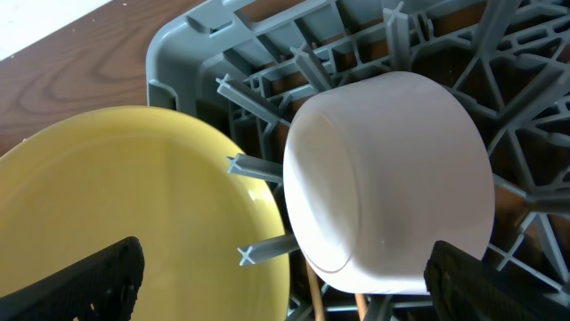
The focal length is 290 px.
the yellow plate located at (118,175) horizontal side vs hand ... Left.
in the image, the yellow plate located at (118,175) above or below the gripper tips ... Above.
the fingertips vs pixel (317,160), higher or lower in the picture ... Lower.
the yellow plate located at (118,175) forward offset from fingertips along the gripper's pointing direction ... 3 in.
